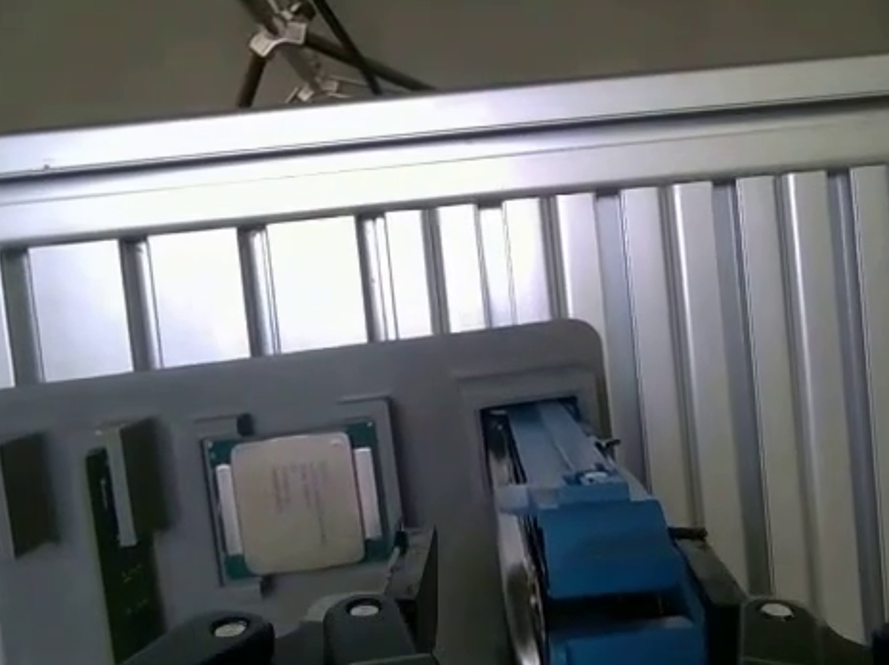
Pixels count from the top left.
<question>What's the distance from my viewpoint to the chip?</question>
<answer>approx. 23.4cm</answer>
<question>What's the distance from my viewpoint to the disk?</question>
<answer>approx. 11.9cm</answer>
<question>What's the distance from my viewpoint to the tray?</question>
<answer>approx. 24.7cm</answer>
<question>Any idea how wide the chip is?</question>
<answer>approx. 4.2cm</answer>
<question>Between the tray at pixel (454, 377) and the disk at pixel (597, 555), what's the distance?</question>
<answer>approx. 13.2cm</answer>
